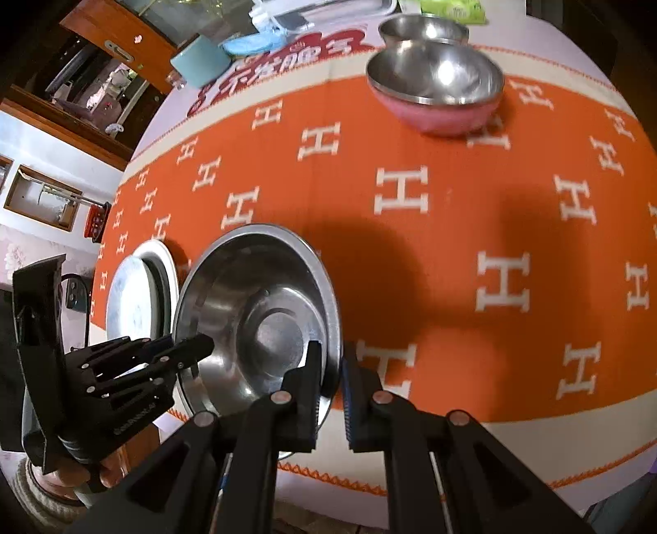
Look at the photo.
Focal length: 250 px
viewer distance to the orange cloth located at (410, 246):
186mm.
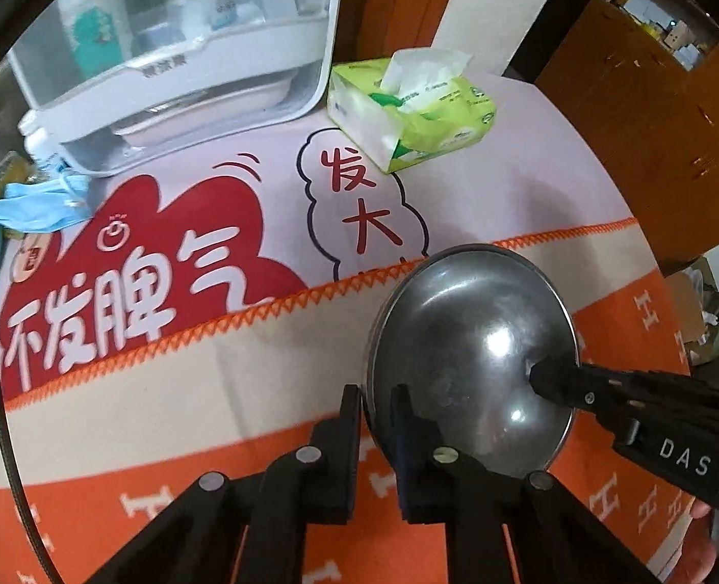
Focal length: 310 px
viewer distance to the green tissue pack located at (413, 108):
213mm.
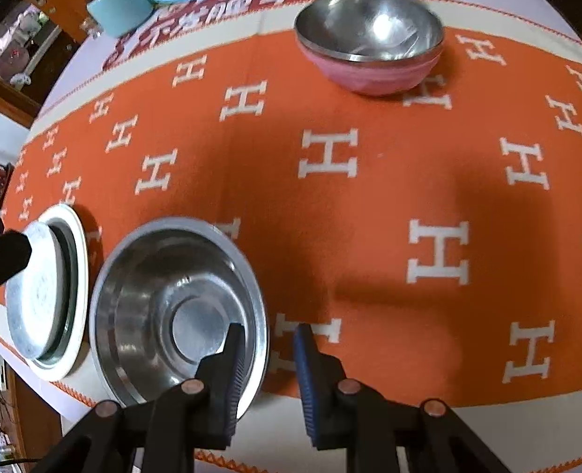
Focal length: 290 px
viewer distance to the steel basin located at (173, 309):
214mm.
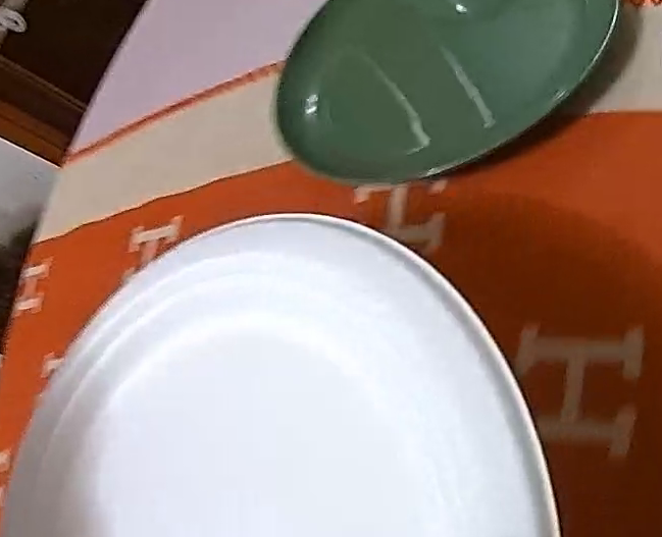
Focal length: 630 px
viewer distance to the green plate located at (450, 53):
297mm.
